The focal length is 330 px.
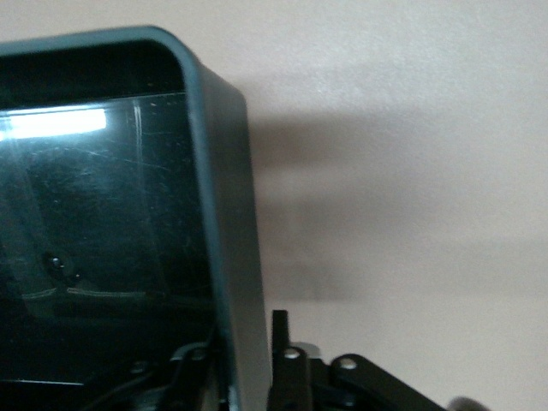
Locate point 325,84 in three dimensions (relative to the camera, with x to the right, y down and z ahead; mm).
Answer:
(27, -67, 180)

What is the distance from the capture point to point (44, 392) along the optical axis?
0.252 m

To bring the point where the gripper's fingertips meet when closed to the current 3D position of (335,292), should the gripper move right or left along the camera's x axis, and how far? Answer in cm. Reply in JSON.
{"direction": "right", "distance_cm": 4.9}

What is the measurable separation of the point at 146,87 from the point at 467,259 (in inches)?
8.03

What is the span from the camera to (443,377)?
221 millimetres

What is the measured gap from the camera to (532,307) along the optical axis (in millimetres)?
198

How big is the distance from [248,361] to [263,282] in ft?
0.277

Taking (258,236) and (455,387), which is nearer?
(258,236)

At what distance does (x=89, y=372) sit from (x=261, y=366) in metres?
0.159

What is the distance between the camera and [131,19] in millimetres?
186

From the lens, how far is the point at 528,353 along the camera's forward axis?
207 millimetres

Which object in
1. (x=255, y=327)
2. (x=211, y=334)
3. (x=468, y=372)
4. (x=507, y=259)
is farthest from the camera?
(x=468, y=372)

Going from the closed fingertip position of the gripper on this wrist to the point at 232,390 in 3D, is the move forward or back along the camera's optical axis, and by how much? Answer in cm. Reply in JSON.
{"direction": "back", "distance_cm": 3.7}

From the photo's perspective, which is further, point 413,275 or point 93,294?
point 93,294

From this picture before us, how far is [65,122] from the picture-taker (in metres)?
0.196

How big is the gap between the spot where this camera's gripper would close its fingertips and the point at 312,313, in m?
0.069

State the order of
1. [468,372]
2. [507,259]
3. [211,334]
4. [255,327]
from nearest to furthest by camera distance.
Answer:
[211,334]
[255,327]
[507,259]
[468,372]

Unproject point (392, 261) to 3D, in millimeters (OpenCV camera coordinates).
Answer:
(72, 34, 203)

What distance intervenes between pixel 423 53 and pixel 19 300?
311 mm

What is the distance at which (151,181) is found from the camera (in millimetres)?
202

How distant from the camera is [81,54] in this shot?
0.328 ft

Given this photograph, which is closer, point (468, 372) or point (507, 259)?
point (507, 259)

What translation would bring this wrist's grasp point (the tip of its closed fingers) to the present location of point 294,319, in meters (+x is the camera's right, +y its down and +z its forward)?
(0.023, 0.017, 0.062)

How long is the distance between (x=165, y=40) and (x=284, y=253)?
14.8cm

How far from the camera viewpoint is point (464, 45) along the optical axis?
0.542 feet

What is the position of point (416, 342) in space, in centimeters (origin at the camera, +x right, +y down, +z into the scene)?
(9.2, 8.9, 21.6)

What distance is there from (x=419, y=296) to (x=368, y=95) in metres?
0.127
